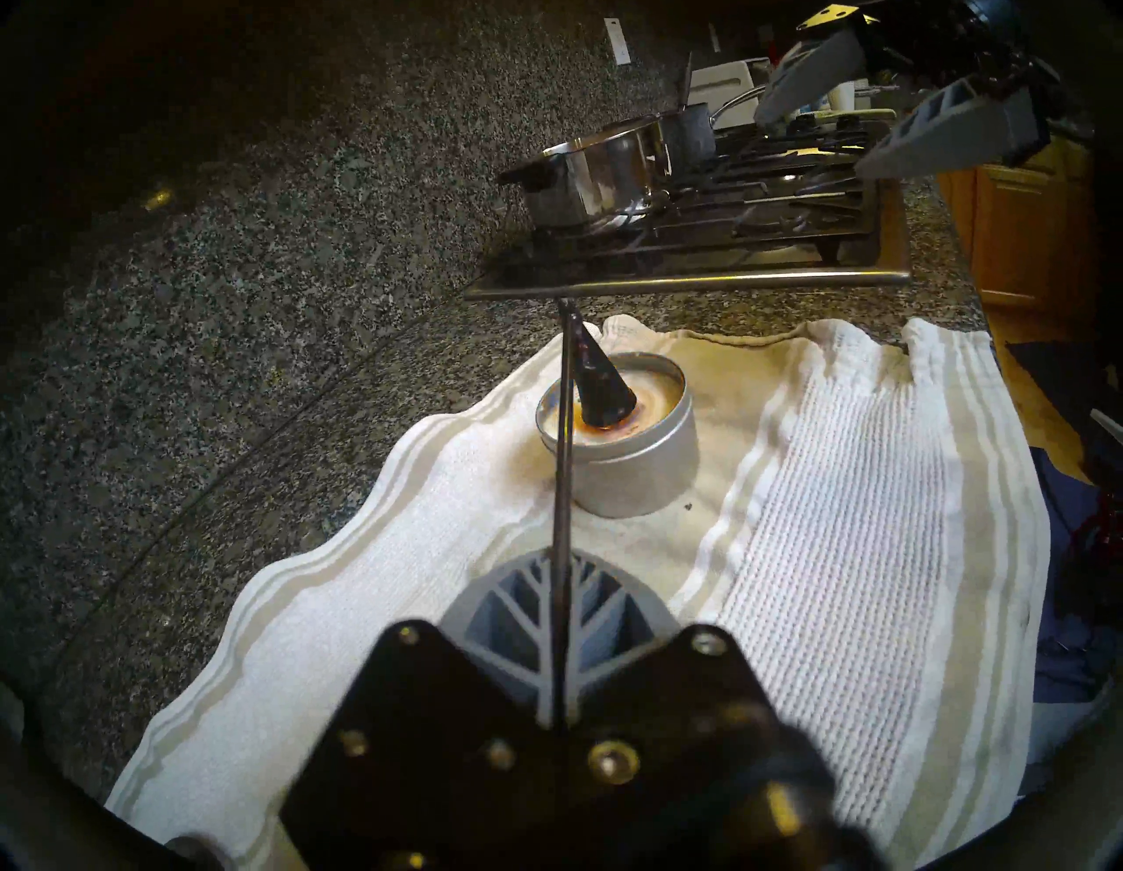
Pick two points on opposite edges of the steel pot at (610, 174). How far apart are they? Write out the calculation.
Physical span: about 18.0 cm
Edges: (526, 205), (665, 156)
Span in the image = sqrt((665 - 526)^2 + (205 - 156)^2) = 147 px
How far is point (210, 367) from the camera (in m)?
0.40
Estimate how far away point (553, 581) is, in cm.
9.8
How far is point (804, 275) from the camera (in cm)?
33.9
